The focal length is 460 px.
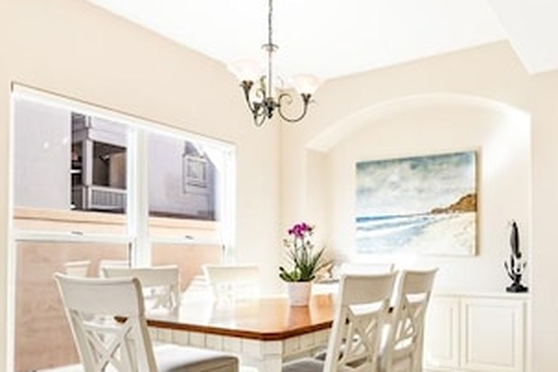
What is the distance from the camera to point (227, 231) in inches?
175

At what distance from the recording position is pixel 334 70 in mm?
4529

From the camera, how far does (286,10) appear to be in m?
3.51

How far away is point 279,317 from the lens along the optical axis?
2.19 metres

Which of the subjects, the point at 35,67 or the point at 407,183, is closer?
the point at 35,67

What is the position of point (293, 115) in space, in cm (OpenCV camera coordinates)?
(21, -70, 505)

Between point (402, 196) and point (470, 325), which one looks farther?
point (402, 196)

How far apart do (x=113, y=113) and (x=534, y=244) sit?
323 centimetres

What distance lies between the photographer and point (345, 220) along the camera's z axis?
15.6 feet

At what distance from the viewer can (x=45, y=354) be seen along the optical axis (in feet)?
10.4

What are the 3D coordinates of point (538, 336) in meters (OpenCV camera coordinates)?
(1.94, 1.11, 3.02)

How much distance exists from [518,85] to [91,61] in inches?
122

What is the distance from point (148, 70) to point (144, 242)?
51.5 inches

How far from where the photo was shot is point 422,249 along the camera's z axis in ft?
13.7

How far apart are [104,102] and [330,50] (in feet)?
5.92

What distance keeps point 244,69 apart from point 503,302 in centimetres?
251

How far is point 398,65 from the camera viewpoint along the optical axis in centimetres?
426

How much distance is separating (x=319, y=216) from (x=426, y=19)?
218 cm

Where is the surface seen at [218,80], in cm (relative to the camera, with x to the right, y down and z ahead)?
(-47, -89, 444)

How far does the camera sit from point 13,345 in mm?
3026
